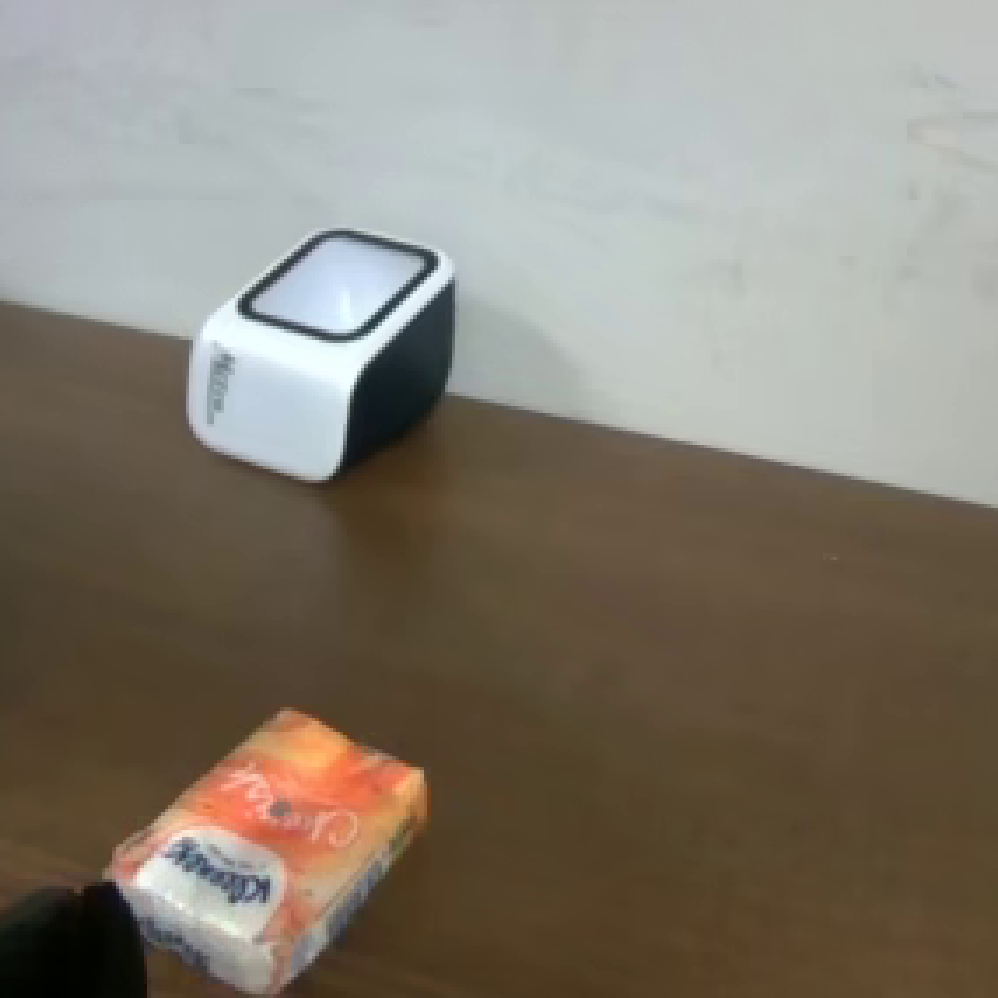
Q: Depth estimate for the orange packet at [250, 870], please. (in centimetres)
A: 29 centimetres
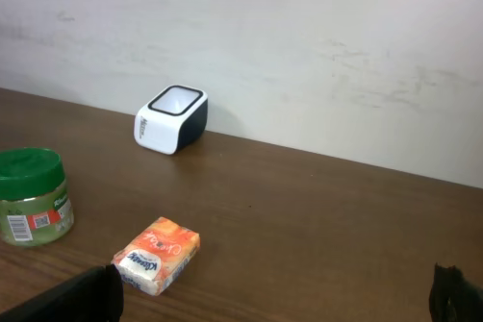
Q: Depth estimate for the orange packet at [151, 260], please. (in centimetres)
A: 29 centimetres
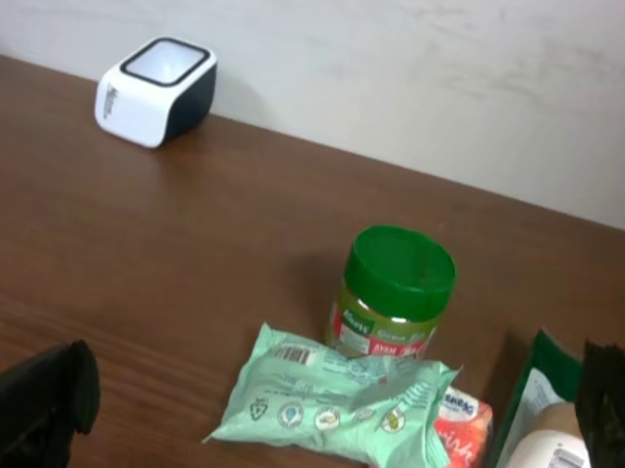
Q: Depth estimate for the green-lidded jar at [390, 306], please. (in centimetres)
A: 27 centimetres
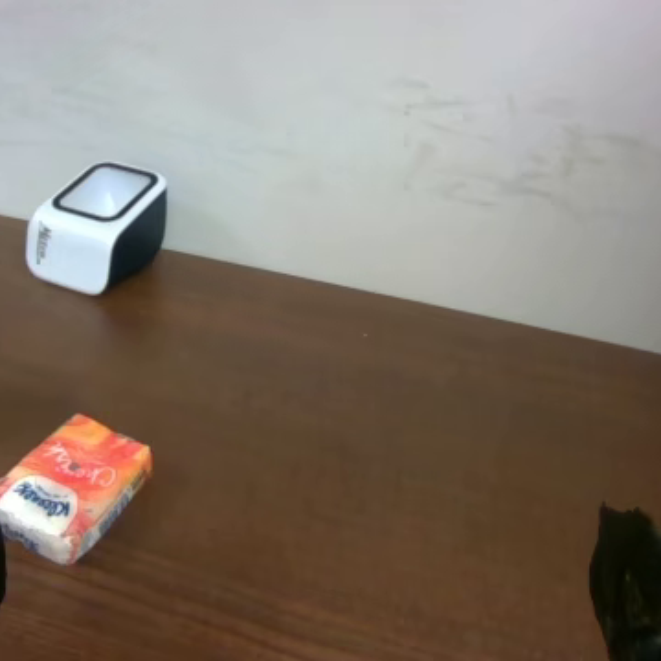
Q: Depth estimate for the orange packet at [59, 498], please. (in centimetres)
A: 29 centimetres
